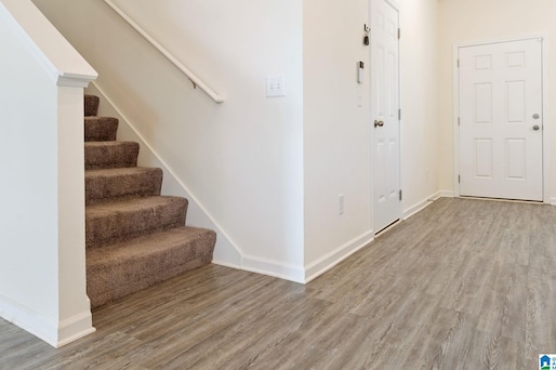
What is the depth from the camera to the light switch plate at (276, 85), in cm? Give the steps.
Edges: (275, 75), (275, 97)
Physical size parallel to the image plane ≈ 12.3 cm
Size in pixels = 97 − 75 = 22 px
Focal length ≈ 410 px
Distance from the camera = focal length × physical size ÷ size in pixels = 410 × 12.3 ÷ 22 = 229.2 cm
